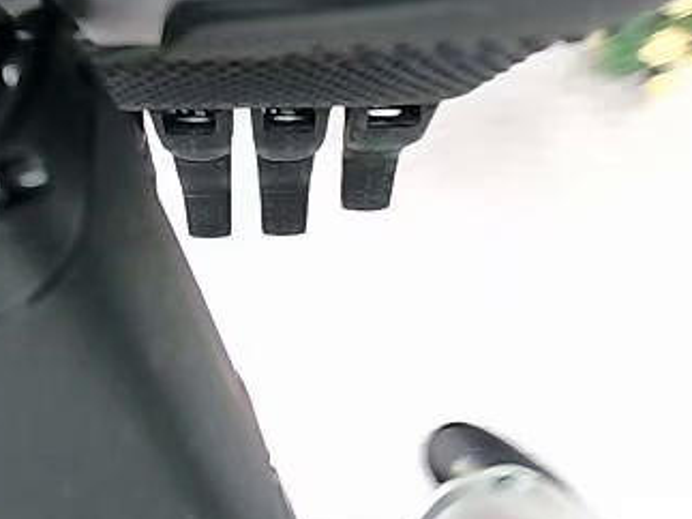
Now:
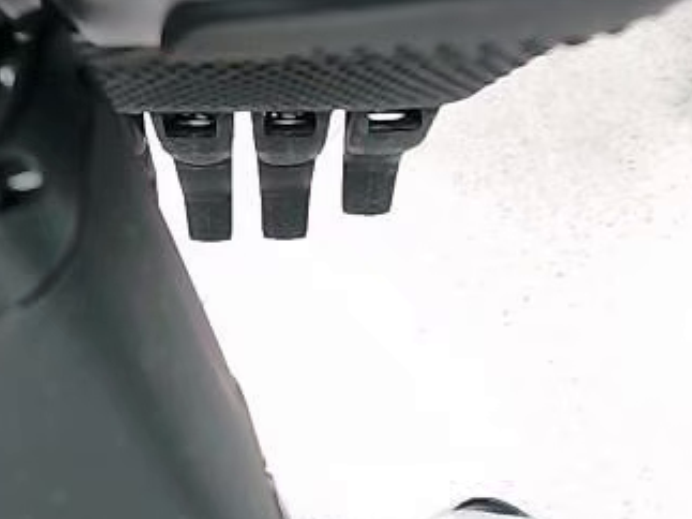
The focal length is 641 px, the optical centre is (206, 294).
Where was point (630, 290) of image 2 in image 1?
[539, 234]
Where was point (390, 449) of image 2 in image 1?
[369, 388]
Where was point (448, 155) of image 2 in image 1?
hidden
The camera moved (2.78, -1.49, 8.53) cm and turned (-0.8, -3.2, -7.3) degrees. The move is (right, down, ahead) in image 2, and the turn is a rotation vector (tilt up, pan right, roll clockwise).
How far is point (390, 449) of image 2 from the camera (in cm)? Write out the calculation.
Same point in image 1: (369, 388)
Lens distortion: small
With the camera's turn undone = (369, 388) rotated by (0.8, 3.2, 7.3) degrees = (394, 403)
Shift in y = 403 - 449 = -46 px
Pixels from centre = 403 - 294 = 109 px
Depth = (focal length · move down - pixels from centre · move ahead) / shift = (641 · (-1.49) - 109 · 8.53) / (-46) = (-955.09 - 929.77) / (-46) = -1884.86 / (-46) = 41.0 cm
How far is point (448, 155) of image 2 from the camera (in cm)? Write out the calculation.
Same point in image 1: hidden, so can't triangulate
Depth ≈ 43.9 cm
